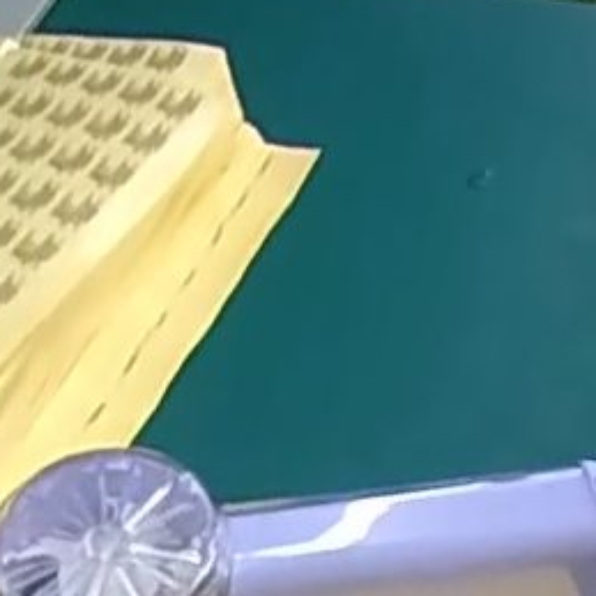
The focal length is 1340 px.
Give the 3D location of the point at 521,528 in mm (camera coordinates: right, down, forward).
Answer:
(55, 57, 331)

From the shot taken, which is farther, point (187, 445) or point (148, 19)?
point (148, 19)

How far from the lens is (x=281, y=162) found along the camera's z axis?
1.685 ft

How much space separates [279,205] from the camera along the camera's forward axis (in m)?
0.505

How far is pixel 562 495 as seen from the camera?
13.17 inches

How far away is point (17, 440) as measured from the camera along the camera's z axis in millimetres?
403

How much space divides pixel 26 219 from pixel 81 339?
0.157 ft

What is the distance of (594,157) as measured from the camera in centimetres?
50.6

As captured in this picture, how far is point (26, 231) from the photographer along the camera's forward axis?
0.447m

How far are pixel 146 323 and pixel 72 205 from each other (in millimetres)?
47

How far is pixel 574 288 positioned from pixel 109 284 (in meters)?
0.156

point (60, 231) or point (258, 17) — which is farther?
point (258, 17)

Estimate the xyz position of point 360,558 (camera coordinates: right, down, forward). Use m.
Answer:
(0.015, 0.063, 0.326)

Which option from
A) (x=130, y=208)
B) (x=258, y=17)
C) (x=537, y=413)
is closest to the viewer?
(x=537, y=413)

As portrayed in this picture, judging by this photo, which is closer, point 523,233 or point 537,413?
point 537,413

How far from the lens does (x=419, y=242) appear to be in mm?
476

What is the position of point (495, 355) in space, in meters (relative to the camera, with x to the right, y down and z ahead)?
(0.063, 0.018, 0.427)

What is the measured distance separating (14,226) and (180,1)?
0.767 ft

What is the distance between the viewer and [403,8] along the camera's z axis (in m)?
0.602

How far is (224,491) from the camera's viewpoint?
42.6cm

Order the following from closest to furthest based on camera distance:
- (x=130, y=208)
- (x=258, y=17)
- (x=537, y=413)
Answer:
(x=537, y=413)
(x=130, y=208)
(x=258, y=17)

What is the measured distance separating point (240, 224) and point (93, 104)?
69 millimetres
